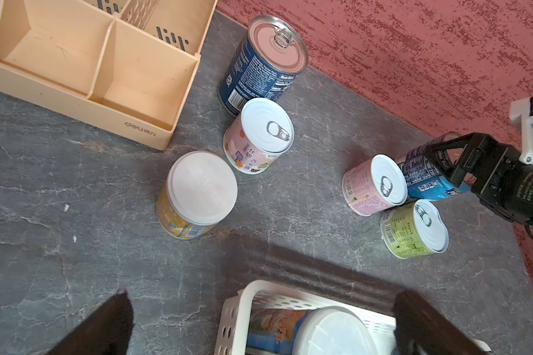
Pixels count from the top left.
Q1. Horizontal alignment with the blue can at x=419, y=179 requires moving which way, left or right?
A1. right

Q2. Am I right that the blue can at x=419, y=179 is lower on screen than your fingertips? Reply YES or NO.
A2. NO

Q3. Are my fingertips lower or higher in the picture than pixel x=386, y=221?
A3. lower

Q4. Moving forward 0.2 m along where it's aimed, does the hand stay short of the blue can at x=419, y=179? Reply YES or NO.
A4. YES

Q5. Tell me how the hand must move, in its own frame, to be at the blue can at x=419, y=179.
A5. right: 0.238 m, down: 0.133 m, forward: 0.287 m

